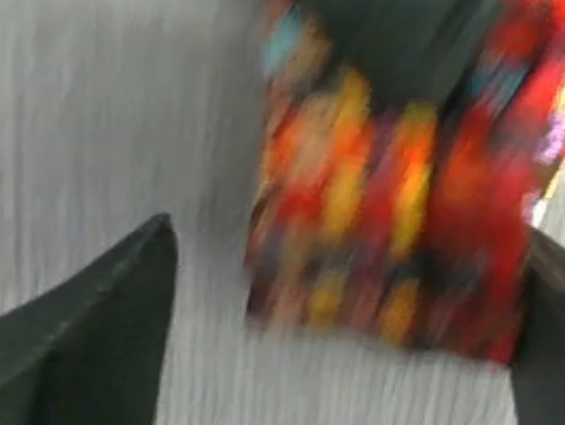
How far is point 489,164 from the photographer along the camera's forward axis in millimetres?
115

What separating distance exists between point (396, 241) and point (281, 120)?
0.024m

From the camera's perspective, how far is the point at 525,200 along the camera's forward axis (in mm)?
116

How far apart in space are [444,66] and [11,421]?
6.4 centimetres

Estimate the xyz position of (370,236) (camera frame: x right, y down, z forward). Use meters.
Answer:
(0.013, 0.003, 0.122)

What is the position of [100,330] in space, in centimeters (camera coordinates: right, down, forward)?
(-2.2, 1.4, 10.7)

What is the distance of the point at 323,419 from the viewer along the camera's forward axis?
0.171 metres

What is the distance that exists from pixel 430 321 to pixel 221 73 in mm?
57

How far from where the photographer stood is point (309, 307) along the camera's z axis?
0.414ft

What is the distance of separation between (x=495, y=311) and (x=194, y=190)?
61 millimetres

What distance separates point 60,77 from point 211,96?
0.088 ft

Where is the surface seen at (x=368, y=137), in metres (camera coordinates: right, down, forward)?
(0.012, -0.011, 0.117)

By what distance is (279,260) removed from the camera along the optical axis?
0.410ft

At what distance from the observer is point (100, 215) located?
15.9 cm

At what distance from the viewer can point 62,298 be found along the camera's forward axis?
0.361 ft

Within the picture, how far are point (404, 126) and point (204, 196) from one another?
0.051 meters

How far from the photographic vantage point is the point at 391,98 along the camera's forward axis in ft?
0.370

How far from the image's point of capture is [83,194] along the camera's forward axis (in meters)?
0.158
